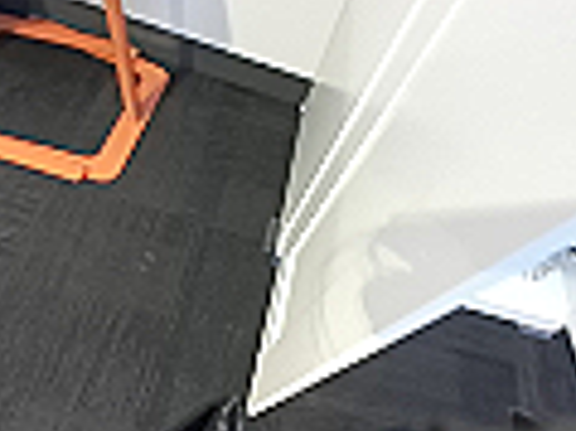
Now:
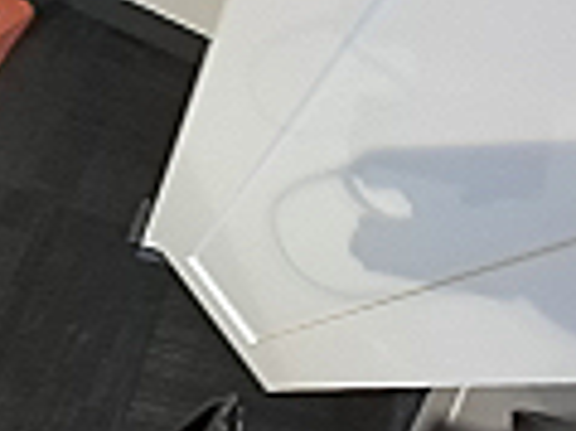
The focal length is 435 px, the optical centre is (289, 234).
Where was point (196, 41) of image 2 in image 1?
[299, 84]
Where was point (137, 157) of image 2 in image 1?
[261, 183]
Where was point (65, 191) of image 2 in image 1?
[209, 214]
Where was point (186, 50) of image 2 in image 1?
[291, 94]
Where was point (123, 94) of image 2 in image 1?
[242, 133]
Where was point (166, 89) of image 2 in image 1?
[276, 127]
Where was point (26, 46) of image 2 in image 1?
[165, 103]
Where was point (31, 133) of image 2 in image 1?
[178, 170]
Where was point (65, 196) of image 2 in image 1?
[210, 218]
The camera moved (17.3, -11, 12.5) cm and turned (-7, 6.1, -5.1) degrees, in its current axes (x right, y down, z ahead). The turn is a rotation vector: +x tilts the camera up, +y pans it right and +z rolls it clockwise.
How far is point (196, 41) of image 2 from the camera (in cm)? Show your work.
Same point in image 1: (299, 84)
Lens distortion: small
Corrected for the turn = (299, 84) rotated by (7, -6.1, 5.1) degrees = (268, 21)
Shift in x = 268 - 196 = 72 px
Pixels from centre = 268 - 289 = -21 px
Depth = (focal length * move right - pixels from centre * move ahead) / shift = (435 * 17.3 - (-21) * 12.5) / 72 = (7525.5 - (-262.5)) / 72 = 7788 / 72 = 108.2 cm
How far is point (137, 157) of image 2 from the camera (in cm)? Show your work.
Same point in image 1: (261, 183)
Lens distortion: small
Corrected for the turn = (261, 183) rotated by (7, -6.1, 5.1) degrees = (220, 123)
Shift in x = 220 - 137 = 83 px
Pixels from centre = 220 - 289 = -69 px
Depth = (focal length * move right - pixels from centre * move ahead) / shift = (435 * 17.3 - (-69) * 12.5) / 83 = (7525.5 - (-862.5)) / 83 = 8388 / 83 = 101.1 cm
